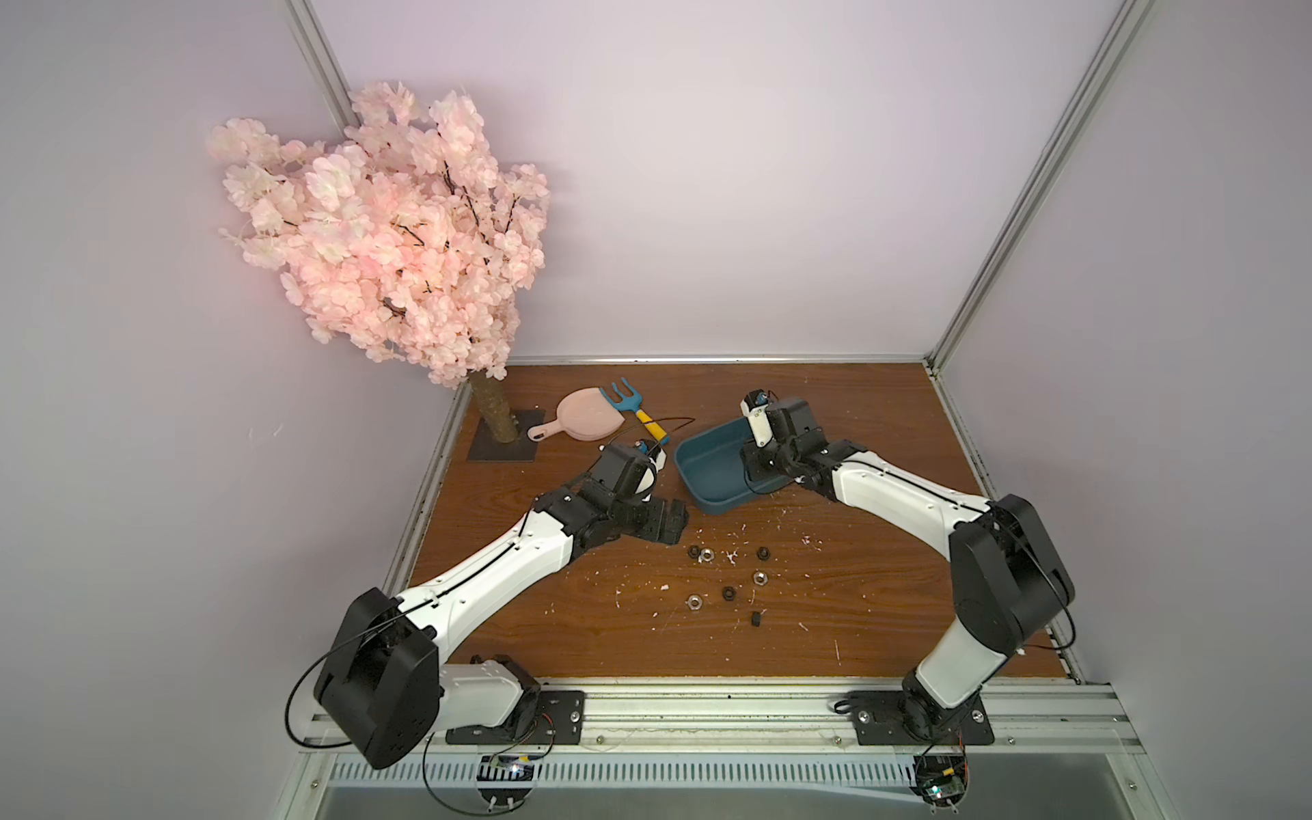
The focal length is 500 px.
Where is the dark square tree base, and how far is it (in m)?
(523, 447), 1.073 m
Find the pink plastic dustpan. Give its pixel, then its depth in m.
(583, 414), 1.135 m
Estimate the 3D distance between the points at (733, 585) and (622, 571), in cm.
20.0
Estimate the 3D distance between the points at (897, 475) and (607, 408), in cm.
70.1
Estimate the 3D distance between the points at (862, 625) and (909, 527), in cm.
36.4
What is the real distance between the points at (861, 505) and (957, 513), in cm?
12.5
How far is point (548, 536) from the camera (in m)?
0.55
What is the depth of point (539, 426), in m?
1.07
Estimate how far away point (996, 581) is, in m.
0.46
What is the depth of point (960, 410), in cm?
119.1
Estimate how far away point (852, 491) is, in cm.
62.0
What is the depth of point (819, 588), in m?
0.88
